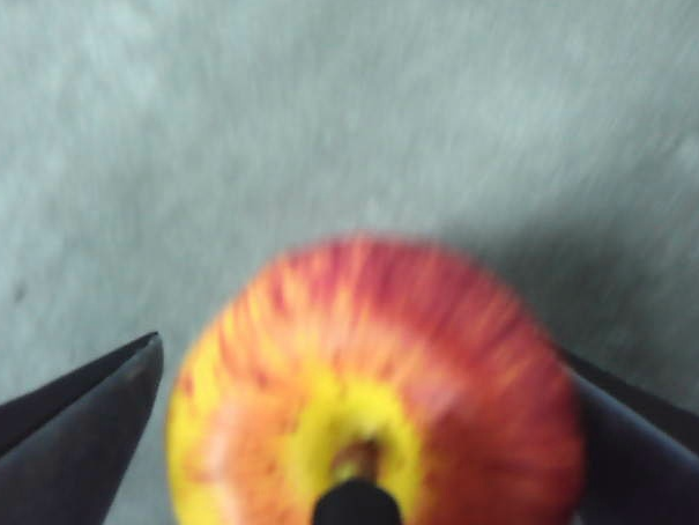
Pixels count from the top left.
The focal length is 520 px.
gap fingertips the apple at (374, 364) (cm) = 6
